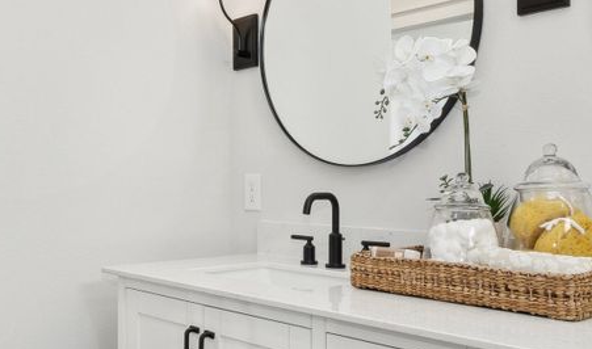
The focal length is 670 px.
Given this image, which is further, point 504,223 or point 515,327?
point 504,223

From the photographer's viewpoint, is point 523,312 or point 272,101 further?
point 272,101

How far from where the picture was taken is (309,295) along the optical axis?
1426mm

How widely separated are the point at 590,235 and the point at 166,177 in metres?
1.26

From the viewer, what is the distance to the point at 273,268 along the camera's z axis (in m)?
1.99

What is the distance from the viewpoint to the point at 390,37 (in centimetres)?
190

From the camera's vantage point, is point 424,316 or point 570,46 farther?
point 570,46

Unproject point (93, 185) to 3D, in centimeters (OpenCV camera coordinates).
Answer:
(-60, 3, 195)

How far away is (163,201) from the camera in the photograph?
84.2 inches

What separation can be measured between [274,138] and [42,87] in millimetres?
758

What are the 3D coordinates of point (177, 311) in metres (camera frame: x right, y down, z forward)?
(-0.29, 0.33, 1.59)

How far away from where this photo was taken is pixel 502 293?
127cm

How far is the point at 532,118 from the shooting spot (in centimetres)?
163

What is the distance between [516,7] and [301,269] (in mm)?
856

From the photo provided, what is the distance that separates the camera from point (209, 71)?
2307 millimetres

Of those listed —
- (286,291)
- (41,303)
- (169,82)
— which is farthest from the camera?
(169,82)

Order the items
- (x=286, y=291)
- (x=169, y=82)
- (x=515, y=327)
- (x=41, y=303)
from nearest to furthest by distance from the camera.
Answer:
(x=515, y=327) < (x=286, y=291) < (x=41, y=303) < (x=169, y=82)

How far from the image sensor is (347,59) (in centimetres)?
201

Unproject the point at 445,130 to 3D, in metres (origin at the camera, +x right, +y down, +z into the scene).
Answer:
(0.37, -0.11, 1.78)

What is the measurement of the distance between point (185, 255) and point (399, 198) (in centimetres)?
75

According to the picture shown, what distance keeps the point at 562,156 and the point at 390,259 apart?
0.45 m

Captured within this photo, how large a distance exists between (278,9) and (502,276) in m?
1.25

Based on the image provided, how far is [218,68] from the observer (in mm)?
2339
